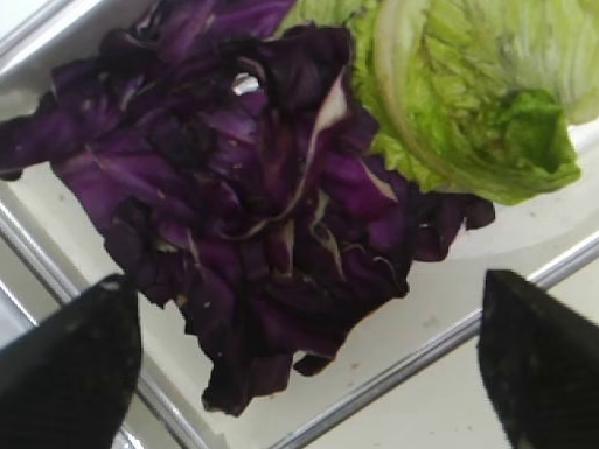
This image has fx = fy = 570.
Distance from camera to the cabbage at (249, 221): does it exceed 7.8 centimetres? Yes.
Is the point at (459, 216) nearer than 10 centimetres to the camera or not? No.
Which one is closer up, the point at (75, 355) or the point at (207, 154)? The point at (75, 355).
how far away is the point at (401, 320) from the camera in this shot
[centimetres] 20.8 centimetres.
